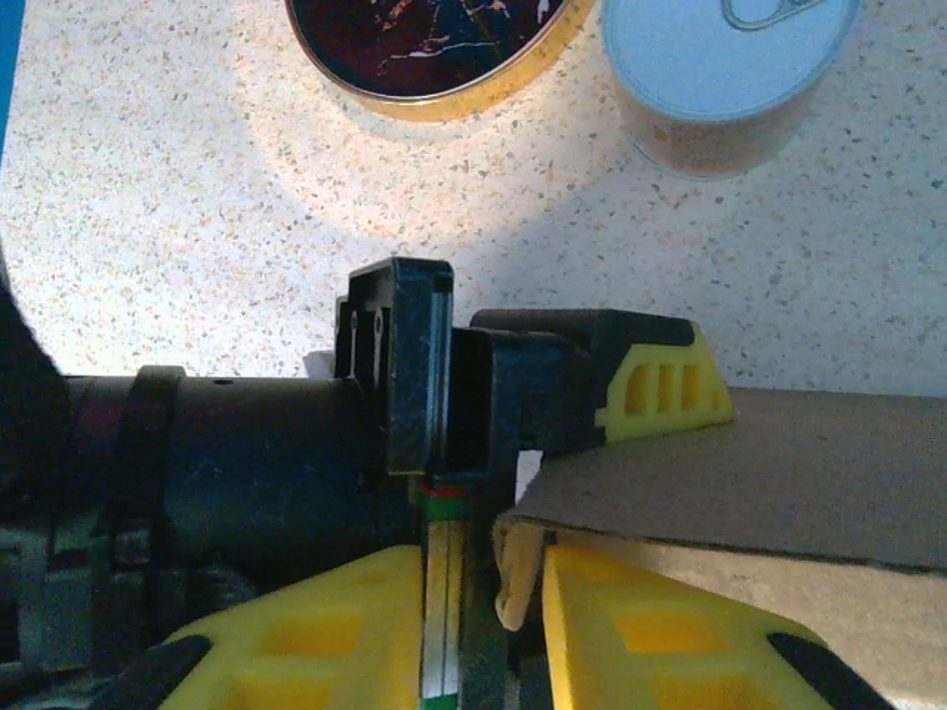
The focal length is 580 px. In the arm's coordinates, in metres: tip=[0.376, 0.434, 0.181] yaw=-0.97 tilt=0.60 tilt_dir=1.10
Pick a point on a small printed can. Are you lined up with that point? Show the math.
Small printed can: pixel (718, 77)
Where the gripper would land if lowered vertically: (484, 575)
Gap right in the picture ~ 0.046 m
Gap up in the picture ~ 0.126 m
Picture right, in the arm's axes = (cos(yaw), sin(yaw)) = (cos(-0.97), sin(-0.97)) = (0.565, -0.825)
Picture up, in the arm's axes = (-sin(yaw), cos(yaw)) = (0.825, 0.565)
Move = gap right * picture right + gap up * picture up = 0.046 * (0.565, -0.825) + 0.126 * (0.825, 0.565) = (0.130, 0.033) m
Goal = tip + move = (0.376, 0.434) + (0.130, 0.033) = (0.506, 0.467) m
Length of the move = sqrt(0.130**2 + 0.033**2) = 0.134 m
Lined up (within 0.02 m)? 0.134 >= 0.02, so no
